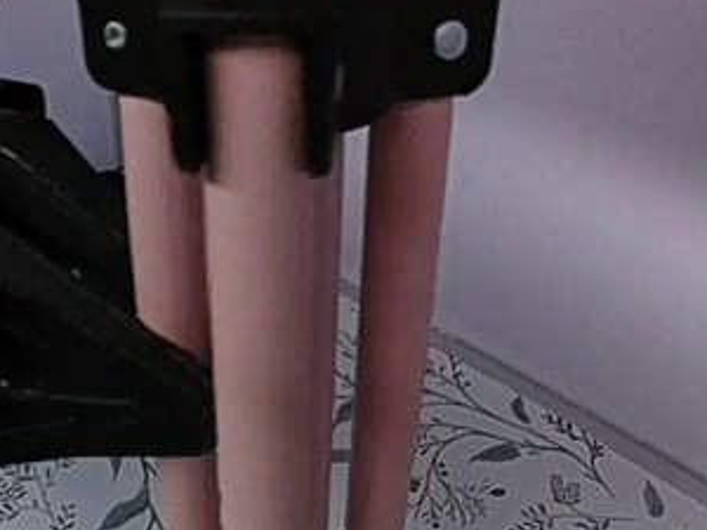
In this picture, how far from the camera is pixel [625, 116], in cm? Pixel [625, 116] appears at a camera distance of 44.3 cm.
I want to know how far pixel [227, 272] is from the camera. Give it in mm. Measured from the camera, pixel [227, 272] is 94 mm away.
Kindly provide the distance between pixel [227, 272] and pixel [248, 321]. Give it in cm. A straight line from pixel [227, 272] to pixel [248, 321] would be 0.7 cm long.
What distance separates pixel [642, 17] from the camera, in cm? From the viewpoint of this photo, pixel [642, 17] is 41.4 cm away.
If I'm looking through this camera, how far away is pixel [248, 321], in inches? Pixel [248, 321] appears at a camera distance of 3.8 in.
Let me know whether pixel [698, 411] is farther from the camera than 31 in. no
